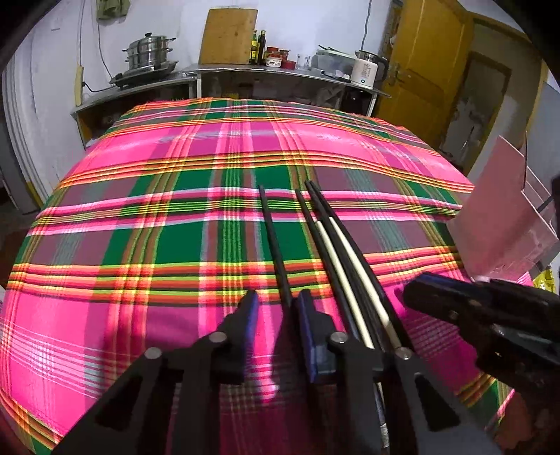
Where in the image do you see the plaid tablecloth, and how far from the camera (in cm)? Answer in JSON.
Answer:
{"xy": [181, 245], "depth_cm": 14.2}

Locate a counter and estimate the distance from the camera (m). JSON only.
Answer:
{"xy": [245, 68], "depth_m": 0.815}

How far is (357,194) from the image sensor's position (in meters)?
0.207

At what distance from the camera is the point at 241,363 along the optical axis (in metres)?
0.069

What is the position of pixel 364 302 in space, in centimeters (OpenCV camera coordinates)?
(5.8, 4.1, 13.0)

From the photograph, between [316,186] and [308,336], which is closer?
[308,336]

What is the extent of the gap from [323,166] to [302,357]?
194 millimetres

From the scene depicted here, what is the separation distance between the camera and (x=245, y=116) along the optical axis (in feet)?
1.060

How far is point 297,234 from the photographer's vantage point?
0.537ft

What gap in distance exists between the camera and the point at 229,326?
8.6 cm

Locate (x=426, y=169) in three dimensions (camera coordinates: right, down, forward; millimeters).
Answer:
(272, -129, 305)

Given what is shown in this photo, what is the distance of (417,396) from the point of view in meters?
0.043

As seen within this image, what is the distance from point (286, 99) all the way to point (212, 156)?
132.3 centimetres

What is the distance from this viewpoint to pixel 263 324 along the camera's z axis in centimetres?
11.8

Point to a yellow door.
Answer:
[420,63]

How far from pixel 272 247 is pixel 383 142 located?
1.111 ft

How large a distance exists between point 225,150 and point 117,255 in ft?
0.534

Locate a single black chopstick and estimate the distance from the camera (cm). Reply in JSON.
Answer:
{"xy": [274, 245], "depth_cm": 15.4}

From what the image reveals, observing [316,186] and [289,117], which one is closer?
[316,186]

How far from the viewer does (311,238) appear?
16.3cm

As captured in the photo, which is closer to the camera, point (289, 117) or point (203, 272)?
point (203, 272)
